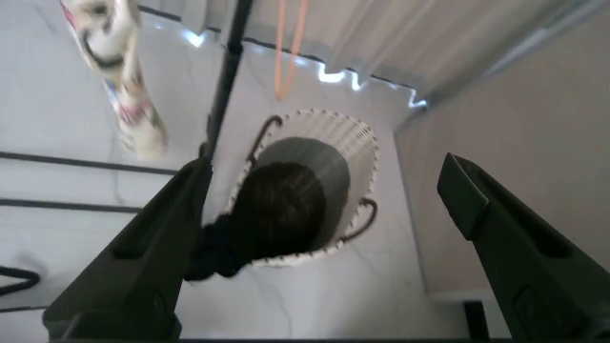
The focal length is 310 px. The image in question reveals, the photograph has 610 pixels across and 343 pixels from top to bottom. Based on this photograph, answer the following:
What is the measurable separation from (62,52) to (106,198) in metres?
0.57

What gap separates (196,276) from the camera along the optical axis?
653 millimetres

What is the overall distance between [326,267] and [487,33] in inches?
49.12

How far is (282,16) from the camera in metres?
1.28

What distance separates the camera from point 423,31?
137.5cm

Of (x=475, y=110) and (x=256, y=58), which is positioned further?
(x=256, y=58)

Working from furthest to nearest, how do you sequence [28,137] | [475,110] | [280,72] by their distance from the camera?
[280,72] → [475,110] → [28,137]

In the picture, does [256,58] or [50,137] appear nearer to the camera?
[50,137]

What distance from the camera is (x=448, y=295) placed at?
1190mm

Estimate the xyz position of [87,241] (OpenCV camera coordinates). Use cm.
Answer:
(-65.2, 21.2, 92.2)

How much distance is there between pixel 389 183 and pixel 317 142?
593 mm

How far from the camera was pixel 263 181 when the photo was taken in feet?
3.78

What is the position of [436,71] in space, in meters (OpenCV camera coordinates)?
(0.700, -0.525, 1.617)

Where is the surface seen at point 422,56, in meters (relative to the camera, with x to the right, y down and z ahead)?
(0.595, -0.571, 1.528)

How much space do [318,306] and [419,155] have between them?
31.09 inches

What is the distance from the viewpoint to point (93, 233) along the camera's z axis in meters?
0.94

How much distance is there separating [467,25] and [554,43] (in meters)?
0.45

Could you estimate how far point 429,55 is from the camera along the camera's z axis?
59.99 inches

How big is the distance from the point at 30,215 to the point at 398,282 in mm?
1292

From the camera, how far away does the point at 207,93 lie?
1.25 m

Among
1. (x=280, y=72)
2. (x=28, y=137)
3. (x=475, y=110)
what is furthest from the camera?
(x=280, y=72)

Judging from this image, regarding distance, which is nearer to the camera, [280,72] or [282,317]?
[282,317]

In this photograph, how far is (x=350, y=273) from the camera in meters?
1.20
